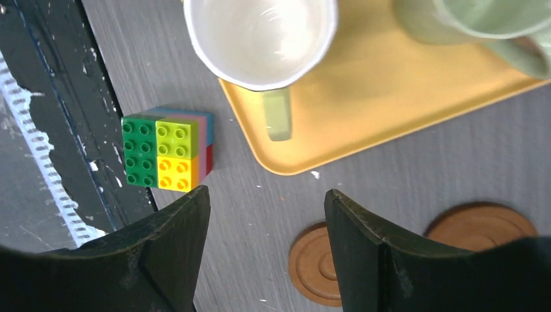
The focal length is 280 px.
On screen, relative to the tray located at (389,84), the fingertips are lower.
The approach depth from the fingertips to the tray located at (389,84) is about 5.4 inches.
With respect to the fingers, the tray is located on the right.
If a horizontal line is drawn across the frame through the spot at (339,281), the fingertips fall above it.
